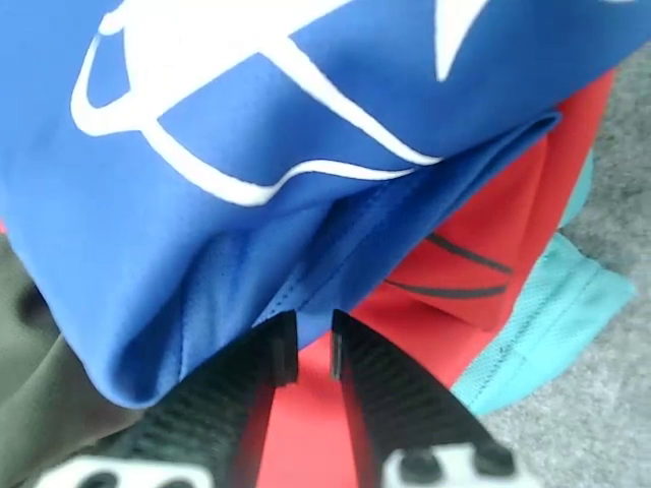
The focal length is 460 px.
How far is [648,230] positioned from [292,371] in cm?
13.8

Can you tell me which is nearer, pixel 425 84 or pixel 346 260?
pixel 425 84

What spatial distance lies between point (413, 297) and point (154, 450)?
0.075 m

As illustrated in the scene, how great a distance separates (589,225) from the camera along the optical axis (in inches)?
6.62

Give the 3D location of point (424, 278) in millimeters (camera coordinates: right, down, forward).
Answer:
(27, 9, 124)

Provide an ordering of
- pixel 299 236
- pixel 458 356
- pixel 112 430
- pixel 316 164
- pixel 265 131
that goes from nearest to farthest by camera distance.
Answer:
pixel 265 131 → pixel 316 164 → pixel 299 236 → pixel 458 356 → pixel 112 430

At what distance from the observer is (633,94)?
6.19 inches

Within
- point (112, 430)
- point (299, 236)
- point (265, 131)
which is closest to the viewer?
point (265, 131)

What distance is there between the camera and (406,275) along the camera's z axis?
0.410 ft

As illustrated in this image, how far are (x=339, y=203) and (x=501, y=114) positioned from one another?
0.045 metres

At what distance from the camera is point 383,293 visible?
5.24 inches

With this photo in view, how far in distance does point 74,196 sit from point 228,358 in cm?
4.8

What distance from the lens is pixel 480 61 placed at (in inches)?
2.93

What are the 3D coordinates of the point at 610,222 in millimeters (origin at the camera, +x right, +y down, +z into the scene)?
(104, -8, 167)

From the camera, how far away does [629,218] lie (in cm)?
16.6

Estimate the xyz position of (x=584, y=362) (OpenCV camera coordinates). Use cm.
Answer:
(10.1, 4.5, 17.9)

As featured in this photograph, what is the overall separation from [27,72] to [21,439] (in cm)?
10.2

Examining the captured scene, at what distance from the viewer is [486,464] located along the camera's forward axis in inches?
2.91

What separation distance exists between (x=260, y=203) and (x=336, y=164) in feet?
0.067

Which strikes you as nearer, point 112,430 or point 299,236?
point 299,236

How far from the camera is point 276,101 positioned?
0.210 ft

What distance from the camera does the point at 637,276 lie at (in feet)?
0.555

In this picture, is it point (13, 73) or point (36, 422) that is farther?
point (36, 422)
